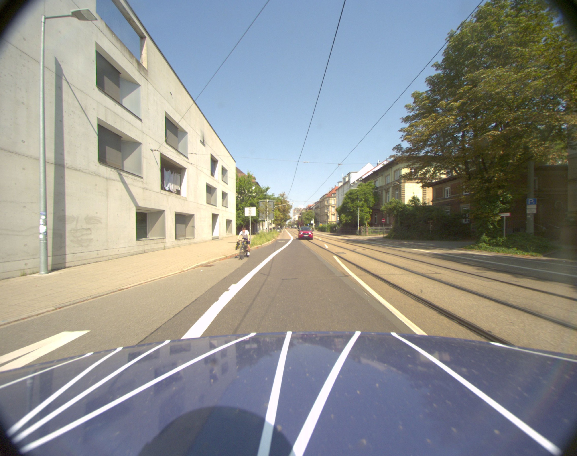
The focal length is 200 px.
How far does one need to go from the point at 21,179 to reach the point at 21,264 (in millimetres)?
2647

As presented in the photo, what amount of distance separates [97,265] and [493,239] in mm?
22403

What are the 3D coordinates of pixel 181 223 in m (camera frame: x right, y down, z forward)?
(-8.80, -0.54, 16.51)

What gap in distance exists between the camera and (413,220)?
76.2 feet

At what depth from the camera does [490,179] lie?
13.7m

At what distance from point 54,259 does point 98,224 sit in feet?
7.00

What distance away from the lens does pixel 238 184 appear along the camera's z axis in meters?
37.3

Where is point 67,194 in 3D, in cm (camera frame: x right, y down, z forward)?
(-841, -136, 767)

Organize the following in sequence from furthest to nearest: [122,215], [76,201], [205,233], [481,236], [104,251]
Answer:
[205,233], [481,236], [122,215], [104,251], [76,201]

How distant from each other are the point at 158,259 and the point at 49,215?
4.25m

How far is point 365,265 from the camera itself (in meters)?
8.09

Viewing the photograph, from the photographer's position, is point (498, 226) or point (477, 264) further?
point (498, 226)

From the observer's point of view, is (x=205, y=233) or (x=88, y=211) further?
(x=205, y=233)

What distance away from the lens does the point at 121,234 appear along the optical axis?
1013cm

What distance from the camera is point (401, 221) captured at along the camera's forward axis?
80.4 feet

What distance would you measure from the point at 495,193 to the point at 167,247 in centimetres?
2195

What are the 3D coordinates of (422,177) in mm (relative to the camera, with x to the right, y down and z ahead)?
(11021, -4393, 16820)

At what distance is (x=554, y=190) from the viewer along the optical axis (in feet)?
66.9

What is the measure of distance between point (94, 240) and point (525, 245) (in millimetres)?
22271

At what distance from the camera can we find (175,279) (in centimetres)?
731

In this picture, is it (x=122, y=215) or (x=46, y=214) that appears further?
(x=122, y=215)

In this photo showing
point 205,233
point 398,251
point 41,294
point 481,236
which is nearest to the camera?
point 41,294

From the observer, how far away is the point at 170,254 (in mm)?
12135
